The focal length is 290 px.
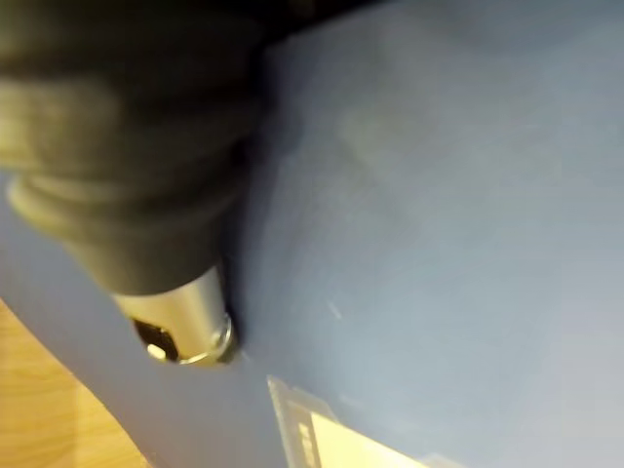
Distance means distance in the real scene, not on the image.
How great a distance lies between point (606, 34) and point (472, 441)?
0.269 ft

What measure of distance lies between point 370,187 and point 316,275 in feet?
0.091

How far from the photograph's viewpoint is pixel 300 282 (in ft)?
0.269

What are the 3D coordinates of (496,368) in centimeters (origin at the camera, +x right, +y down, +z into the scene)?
(4.0, 2.6, 6.1)

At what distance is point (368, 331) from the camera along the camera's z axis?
75mm

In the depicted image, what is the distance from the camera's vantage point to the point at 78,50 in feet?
0.116

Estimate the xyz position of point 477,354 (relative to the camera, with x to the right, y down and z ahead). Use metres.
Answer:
(0.037, 0.023, 0.062)

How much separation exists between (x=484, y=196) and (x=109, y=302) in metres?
0.149

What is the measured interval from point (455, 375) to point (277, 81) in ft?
0.244

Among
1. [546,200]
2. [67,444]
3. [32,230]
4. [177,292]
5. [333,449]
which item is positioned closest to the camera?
[546,200]

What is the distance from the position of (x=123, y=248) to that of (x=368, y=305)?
56 millimetres

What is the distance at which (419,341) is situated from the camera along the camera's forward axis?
0.069 meters

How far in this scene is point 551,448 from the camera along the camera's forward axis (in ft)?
0.200

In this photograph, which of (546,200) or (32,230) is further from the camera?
(32,230)

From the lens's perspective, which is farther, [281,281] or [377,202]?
[281,281]

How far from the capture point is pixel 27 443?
398 mm

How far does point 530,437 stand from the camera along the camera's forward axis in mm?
62

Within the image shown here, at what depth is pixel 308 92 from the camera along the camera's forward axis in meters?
0.060

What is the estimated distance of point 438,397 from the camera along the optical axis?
0.071m

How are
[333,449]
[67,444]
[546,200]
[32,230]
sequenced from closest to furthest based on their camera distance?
1. [546,200]
2. [333,449]
3. [32,230]
4. [67,444]

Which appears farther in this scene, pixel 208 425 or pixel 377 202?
pixel 208 425

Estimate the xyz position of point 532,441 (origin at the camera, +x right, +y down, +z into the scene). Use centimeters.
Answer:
(4.9, 4.2, 6.2)
